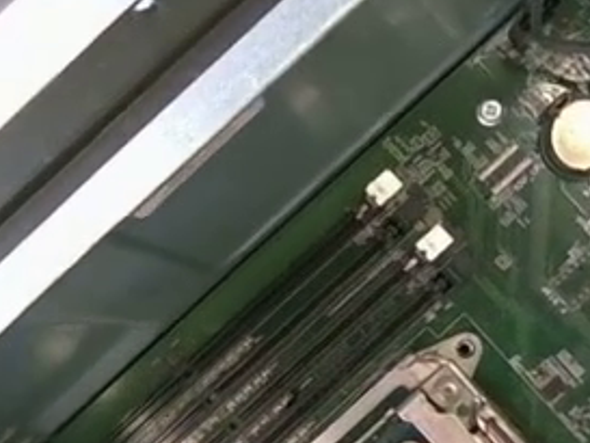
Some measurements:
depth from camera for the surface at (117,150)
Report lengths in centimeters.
10.8 cm
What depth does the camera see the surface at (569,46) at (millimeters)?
255 mm
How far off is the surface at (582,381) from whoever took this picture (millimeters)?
244 mm
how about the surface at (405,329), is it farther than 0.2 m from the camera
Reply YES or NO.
YES
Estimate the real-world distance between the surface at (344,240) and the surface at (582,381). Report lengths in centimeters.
8.1 cm
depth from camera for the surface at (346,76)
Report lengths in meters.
0.176 m
